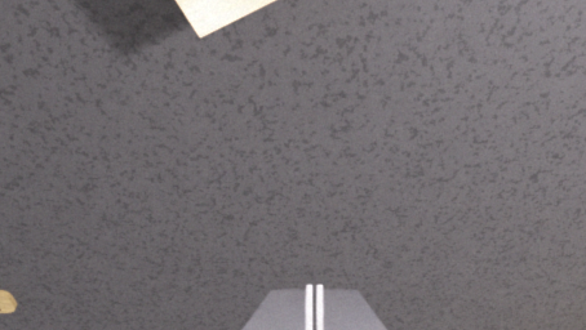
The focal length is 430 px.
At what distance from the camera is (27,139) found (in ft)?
0.740

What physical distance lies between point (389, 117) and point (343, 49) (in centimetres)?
4.7

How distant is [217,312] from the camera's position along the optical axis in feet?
1.099

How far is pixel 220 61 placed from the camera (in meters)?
0.204

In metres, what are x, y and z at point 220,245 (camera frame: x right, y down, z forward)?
(-0.048, 0.053, 0.285)

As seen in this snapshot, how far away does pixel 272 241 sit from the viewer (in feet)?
0.939

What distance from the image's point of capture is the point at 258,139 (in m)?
0.234

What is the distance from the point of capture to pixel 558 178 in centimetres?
26.6

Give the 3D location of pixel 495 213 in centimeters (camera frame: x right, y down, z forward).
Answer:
(13.5, 3.2, 28.2)

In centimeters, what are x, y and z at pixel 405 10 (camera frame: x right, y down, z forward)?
(5.0, -6.8, 19.4)

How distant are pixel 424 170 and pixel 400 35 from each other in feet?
0.287

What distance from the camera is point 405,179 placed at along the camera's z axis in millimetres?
258

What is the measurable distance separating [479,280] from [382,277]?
3.16 inches

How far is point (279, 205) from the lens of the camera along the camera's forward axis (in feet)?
0.871

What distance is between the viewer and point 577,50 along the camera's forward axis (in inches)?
8.30
